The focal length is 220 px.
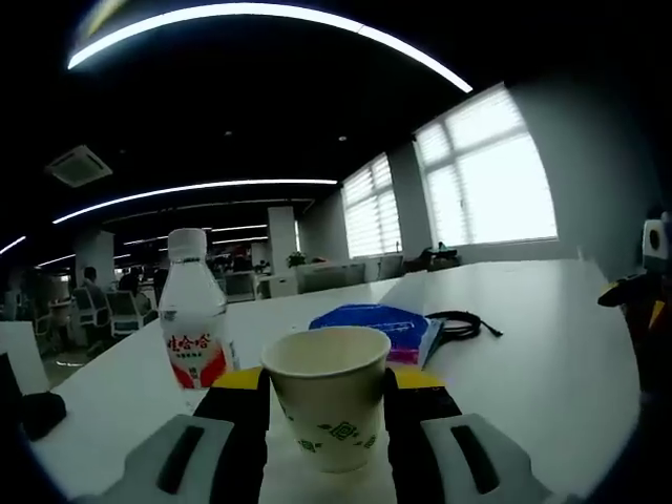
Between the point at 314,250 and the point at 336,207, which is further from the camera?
the point at 314,250

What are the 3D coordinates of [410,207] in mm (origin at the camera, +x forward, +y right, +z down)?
(3262, 1191, -887)

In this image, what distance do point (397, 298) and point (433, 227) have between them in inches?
118.57

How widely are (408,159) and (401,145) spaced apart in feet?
1.111

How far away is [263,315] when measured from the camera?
66.7cm

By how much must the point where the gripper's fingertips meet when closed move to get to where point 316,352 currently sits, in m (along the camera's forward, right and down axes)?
(0.007, -0.008, 0.004)

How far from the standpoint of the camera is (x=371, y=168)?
4.097 m

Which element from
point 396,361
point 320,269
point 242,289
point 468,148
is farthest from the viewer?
point 242,289

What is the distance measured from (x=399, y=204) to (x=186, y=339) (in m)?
3.694

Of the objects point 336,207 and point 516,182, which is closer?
point 516,182

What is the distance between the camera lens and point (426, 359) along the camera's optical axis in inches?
10.31

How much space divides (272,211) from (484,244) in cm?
478.4

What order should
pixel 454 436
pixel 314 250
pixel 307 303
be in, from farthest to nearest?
pixel 314 250 > pixel 307 303 > pixel 454 436

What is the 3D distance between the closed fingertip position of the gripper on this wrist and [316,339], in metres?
0.013

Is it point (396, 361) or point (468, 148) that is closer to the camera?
point (396, 361)

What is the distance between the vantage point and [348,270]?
1.356m

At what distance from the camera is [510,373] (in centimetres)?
17.2

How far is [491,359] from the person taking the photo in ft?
0.711

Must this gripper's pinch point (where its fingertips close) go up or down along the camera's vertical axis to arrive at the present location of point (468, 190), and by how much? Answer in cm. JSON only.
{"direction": "up", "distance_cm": 97.4}

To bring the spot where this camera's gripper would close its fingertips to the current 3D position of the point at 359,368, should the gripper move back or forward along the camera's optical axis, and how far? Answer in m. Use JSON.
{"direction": "back", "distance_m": 0.035}

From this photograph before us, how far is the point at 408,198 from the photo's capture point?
3251mm

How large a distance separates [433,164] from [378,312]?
3243 millimetres

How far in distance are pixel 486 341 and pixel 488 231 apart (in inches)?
97.96

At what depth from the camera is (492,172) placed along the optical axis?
194.0cm

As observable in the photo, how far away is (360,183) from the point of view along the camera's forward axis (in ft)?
14.675

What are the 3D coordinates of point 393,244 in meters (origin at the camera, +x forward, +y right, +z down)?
(3.730, 1.021, -0.344)

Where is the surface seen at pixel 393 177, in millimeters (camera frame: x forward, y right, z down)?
(3533, 1021, -1481)
